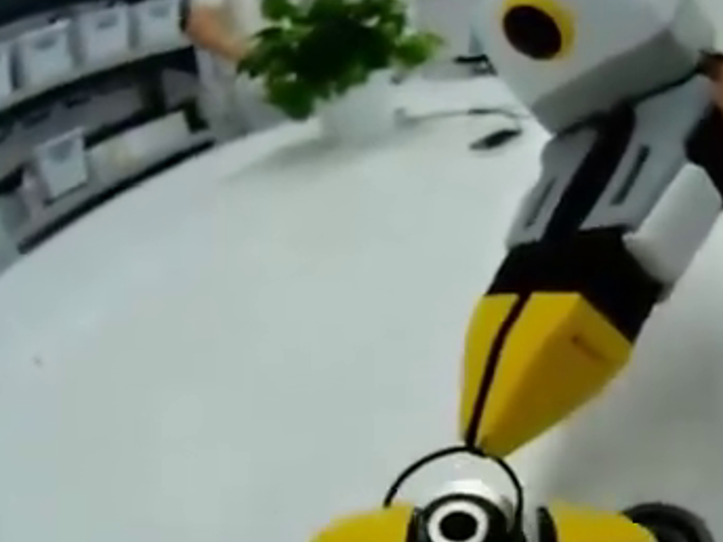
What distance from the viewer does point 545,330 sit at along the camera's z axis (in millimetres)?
102

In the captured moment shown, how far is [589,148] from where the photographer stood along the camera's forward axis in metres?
0.143

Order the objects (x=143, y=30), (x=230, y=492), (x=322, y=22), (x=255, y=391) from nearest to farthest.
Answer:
(x=230, y=492)
(x=255, y=391)
(x=322, y=22)
(x=143, y=30)

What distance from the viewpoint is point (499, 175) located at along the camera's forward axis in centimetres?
48.2

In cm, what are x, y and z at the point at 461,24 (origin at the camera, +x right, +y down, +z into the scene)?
(86.5, -252.4, 396.8)

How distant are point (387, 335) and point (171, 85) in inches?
109.94

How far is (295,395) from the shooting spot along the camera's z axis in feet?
0.764

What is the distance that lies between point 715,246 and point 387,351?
264mm

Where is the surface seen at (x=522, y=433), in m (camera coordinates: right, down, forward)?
(0.040, 0.042, 0.104)

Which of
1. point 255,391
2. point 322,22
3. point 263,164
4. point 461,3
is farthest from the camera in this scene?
point 461,3

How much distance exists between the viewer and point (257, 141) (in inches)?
42.72

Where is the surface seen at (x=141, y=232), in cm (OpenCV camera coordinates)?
(-33.1, -6.0, 60.7)

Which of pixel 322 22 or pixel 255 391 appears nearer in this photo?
pixel 255 391

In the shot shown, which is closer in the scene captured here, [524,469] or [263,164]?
[524,469]

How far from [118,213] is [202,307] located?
1.942 feet

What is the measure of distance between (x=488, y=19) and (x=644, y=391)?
178 millimetres

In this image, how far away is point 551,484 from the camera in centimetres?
14.9

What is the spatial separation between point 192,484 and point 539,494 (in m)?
0.160

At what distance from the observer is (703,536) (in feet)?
0.296

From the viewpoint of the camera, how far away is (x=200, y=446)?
0.699 ft

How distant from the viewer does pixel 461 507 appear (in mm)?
131

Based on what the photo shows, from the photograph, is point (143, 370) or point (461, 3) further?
point (461, 3)

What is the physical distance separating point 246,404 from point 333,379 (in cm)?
5.1
